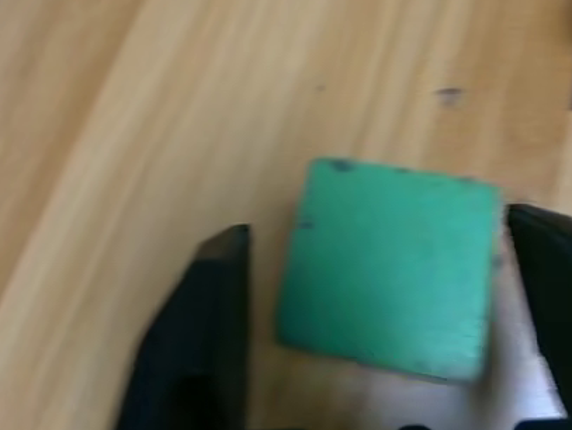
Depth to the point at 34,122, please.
Approximately 17.2 centimeters

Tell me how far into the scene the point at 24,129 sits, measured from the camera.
Approximately 17.2 centimeters

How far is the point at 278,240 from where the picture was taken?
Approximately 15.6 centimeters

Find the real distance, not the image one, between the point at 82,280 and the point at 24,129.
Approximately 5.2 centimeters

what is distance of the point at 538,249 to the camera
Approximately 10.6 centimeters

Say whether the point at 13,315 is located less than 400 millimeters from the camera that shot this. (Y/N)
Y

